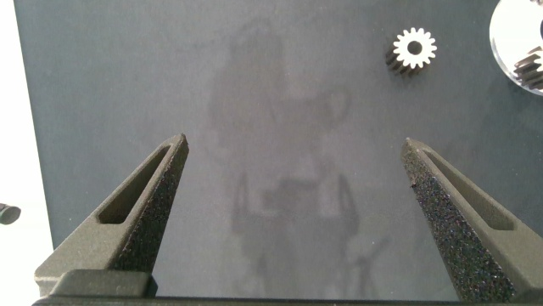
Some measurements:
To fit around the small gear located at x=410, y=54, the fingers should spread 4 cm.
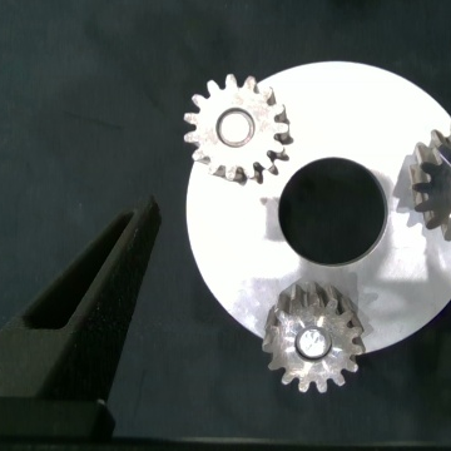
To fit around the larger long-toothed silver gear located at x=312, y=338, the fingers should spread 4 cm.
